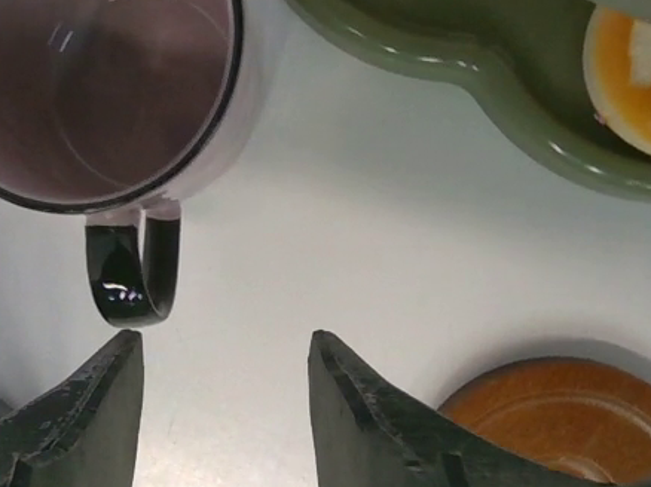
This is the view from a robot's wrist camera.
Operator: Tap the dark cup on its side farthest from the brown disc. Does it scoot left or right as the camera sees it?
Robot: right
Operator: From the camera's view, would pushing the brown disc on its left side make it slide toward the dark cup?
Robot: no
